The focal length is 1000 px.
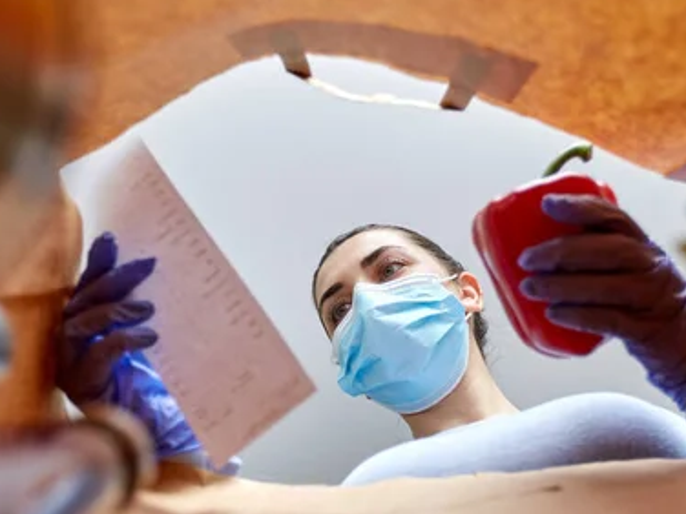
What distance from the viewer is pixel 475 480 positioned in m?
0.77

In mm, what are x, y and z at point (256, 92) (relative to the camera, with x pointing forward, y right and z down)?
(1457, -125, -238)

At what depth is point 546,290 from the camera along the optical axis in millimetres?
831

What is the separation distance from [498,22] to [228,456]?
45 centimetres

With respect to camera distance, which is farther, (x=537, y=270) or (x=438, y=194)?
(x=438, y=194)

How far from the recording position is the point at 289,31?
0.93 metres

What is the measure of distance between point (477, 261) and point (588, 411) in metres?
0.65

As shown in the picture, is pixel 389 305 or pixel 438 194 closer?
pixel 389 305

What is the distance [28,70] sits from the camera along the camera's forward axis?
1.18ft

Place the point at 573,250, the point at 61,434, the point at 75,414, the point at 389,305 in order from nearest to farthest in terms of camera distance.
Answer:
the point at 61,434, the point at 573,250, the point at 75,414, the point at 389,305

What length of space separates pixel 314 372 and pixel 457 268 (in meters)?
0.28

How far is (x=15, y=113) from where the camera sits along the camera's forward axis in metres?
0.36

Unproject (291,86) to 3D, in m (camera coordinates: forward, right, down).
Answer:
(1.45, -0.07, -0.24)

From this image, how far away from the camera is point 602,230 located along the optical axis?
85cm

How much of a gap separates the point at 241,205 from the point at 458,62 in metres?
0.69

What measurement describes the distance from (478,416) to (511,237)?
0.55 m

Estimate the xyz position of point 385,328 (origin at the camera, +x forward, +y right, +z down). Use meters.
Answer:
(1.25, 0.05, 0.09)

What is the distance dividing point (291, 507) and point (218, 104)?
78 cm

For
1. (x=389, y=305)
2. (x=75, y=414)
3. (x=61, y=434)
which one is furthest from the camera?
(x=389, y=305)

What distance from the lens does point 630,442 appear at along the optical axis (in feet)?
3.14

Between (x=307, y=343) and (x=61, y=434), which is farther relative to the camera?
(x=307, y=343)

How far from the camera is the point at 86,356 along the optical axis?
2.95 ft

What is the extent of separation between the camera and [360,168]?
1.63 m
